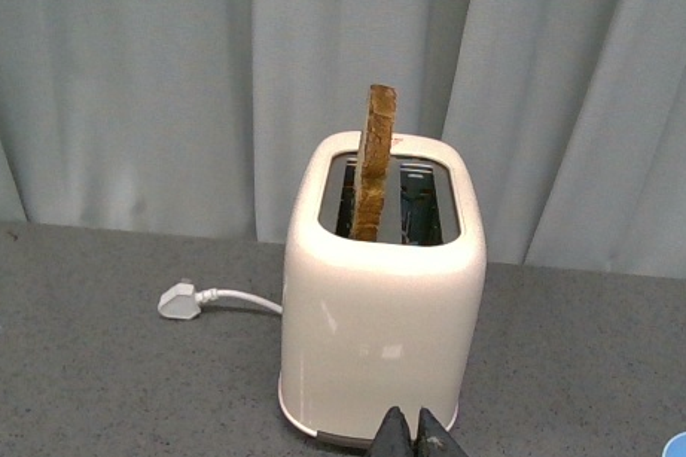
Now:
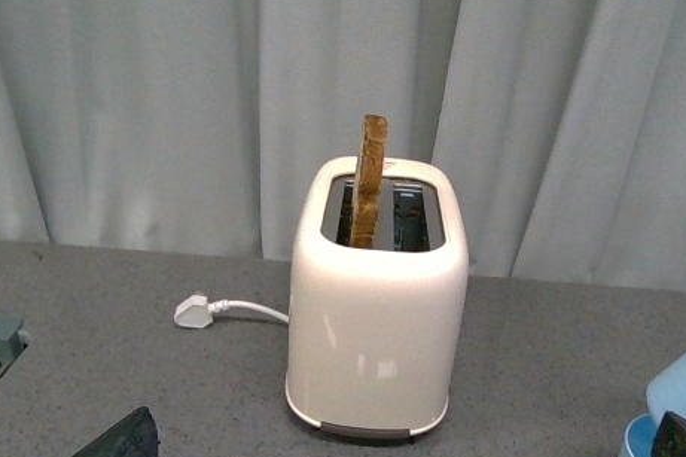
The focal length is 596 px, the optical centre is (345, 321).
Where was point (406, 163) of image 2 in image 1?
[416, 139]
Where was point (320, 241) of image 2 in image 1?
[318, 231]
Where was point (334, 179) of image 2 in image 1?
[334, 157]
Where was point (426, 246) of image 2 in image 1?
[438, 237]
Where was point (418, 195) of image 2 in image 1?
[429, 177]
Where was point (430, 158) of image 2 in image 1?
[440, 139]
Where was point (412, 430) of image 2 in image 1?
hidden
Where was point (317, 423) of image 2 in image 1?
[313, 432]
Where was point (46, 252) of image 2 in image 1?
[22, 232]
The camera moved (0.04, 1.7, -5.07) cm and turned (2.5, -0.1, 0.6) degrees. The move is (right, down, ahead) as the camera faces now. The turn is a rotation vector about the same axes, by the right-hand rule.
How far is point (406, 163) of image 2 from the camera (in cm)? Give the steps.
In image 1: (416, 139)
Lens distortion: small
Without the rotation = (416, 139) rotated by (-2.5, 0.1, -0.6) degrees = (414, 166)
Disparity in x = 414 - 406 = 8 px, too small to triangulate
Estimated depth ≈ 56.3 cm
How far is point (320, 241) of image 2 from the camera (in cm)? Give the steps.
In image 1: (318, 231)
Lens distortion: small
Without the rotation = (318, 231) rotated by (-2.5, 0.1, -0.6) degrees = (318, 258)
Disparity in y = 258 - 241 = 17 px
Pixels from centre = 258 - 321 = -63 px
Depth = (focal length × move down - pixels from centre × move ahead) / disparity = (596 × 1.7 - (-63) × (-5.07)) / 17 = (1013.2 - 319.41) / 17 = 693.79 / 17 = 40.8 cm
